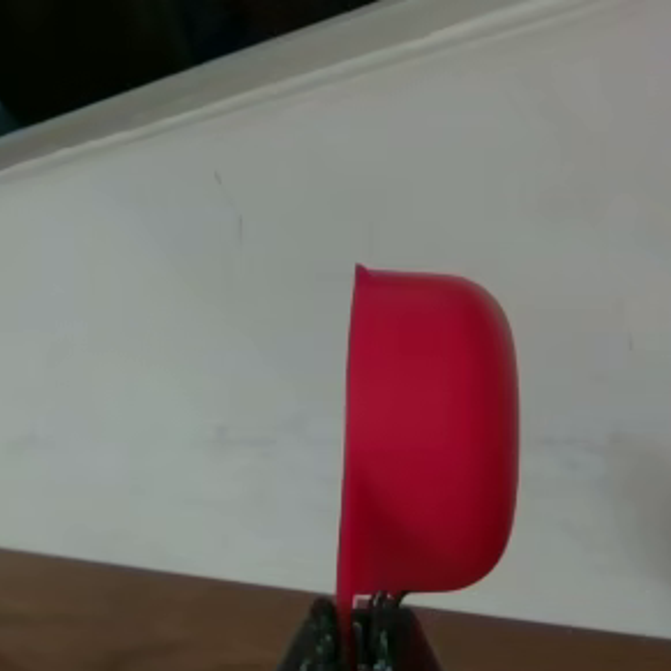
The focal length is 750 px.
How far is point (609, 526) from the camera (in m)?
0.429
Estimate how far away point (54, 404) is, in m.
0.622
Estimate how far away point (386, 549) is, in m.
0.095
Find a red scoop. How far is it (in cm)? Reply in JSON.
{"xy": [430, 485], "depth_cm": 9.3}
